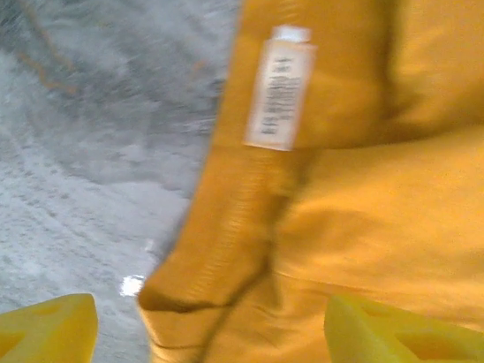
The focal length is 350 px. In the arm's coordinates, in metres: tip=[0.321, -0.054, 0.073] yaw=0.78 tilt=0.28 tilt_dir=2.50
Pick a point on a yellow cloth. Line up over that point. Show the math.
Yellow cloth: pixel (369, 211)
Going straight down, the gripper lands at: (215, 243)
Error right in the picture ≈ 0.059 m
Error up in the picture ≈ 0.017 m
Picture right, in the arm's axes = (cos(yaw), sin(yaw)) = (cos(0.78), sin(0.78)) = (0.711, 0.703)
Picture up, in the arm's axes = (-sin(yaw), cos(yaw)) = (-0.703, 0.711)
Move = error right × picture right + error up × picture up = 0.059 × (0.711, 0.703) + 0.017 × (-0.703, 0.711) = (0.030, 0.054) m
New position = tip + move = (0.321, -0.054) + (0.030, 0.054) = (0.351, 0.000) m
Distance to move = √(0.030² + 0.054²) = 0.062 m
Lined up to begin with (within 0.02 m)? 0.062 ≥ 0.02, so no
